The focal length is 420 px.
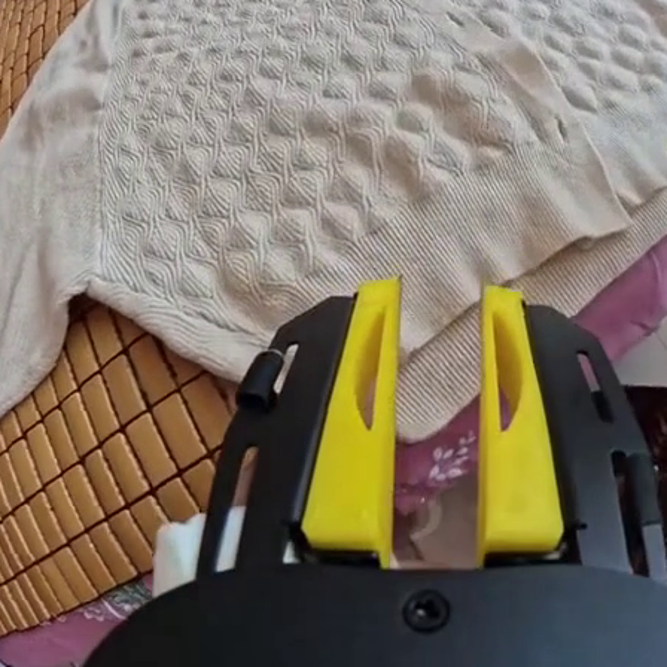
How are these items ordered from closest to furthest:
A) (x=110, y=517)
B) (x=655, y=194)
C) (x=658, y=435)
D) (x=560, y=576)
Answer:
(x=560, y=576) < (x=655, y=194) < (x=110, y=517) < (x=658, y=435)

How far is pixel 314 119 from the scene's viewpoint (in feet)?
0.821

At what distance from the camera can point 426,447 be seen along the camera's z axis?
0.237m

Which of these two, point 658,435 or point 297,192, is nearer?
point 297,192

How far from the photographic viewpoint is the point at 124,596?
10.20 inches

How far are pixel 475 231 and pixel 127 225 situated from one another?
0.225 meters

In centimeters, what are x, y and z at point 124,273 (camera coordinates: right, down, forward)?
(-13.6, -3.4, 25.8)

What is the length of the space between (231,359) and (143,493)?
10.8cm

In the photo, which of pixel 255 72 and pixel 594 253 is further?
pixel 255 72

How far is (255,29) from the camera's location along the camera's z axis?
281 mm

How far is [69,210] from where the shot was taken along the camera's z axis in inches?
11.20

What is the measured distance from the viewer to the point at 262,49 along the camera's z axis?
0.896ft

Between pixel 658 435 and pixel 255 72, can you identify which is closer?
pixel 255 72

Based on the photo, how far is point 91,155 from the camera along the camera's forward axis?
0.949ft

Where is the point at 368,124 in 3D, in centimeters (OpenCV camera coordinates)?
(1.7, -12.8, 24.0)

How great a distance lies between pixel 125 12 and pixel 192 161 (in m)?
0.241

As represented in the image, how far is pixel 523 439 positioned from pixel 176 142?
29.2 centimetres

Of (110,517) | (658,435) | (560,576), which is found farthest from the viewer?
(658,435)

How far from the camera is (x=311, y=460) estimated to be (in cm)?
7.8

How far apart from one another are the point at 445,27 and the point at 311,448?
0.299 m

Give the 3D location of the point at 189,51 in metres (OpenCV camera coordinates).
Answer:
(-0.130, -0.219, 0.290)

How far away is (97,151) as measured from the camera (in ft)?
0.946

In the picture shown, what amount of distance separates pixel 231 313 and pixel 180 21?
279 mm
